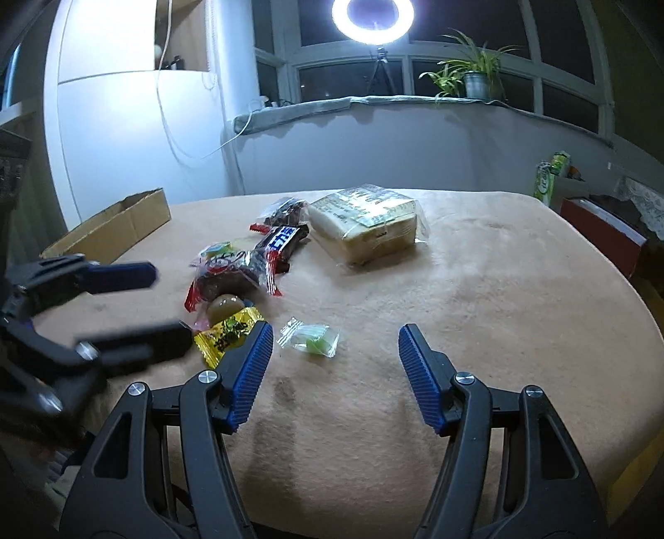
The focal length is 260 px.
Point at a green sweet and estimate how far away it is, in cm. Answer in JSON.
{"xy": [311, 343], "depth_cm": 13.8}
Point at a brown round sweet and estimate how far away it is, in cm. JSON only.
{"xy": [224, 308], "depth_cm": 15.9}
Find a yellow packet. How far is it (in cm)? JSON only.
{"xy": [226, 333], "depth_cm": 14.2}
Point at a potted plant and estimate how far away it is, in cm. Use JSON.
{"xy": [473, 78], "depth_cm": 56.4}
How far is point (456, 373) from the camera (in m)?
0.07
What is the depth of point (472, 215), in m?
0.29
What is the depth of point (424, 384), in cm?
7.8
